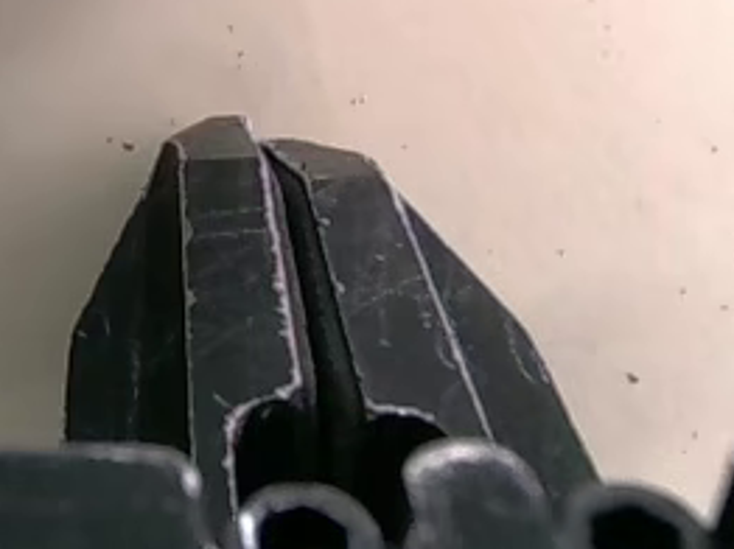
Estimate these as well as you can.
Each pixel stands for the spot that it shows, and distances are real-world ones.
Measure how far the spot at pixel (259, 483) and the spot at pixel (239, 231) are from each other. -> roughly 0.7 in
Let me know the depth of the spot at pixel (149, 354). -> roughly 2.7 in
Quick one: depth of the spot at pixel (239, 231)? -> roughly 3.0 in
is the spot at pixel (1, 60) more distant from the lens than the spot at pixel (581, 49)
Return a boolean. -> false
